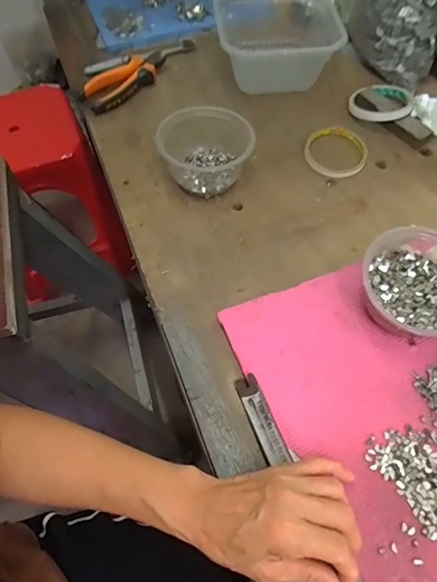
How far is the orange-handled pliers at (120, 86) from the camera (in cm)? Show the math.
Opposite edges: (82, 94), (159, 53)
Real size across the view ~ 13.1 cm
Apparent size = sqrt((159 - 82)**2 + (94 - 53)**2) = 87 px
Focal length ~ 420 px
Depth = focal length * real size / apparent size = 420 * 13.1 / 87 = 63.2 cm
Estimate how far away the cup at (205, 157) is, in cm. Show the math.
Opposite edges: (155, 144), (255, 144)
Real size across the view ~ 12.5 cm
Apparent size = 255 - 155 = 100 px
Depth = focal length * real size / apparent size = 420 * 12.5 / 100 = 52.5 cm
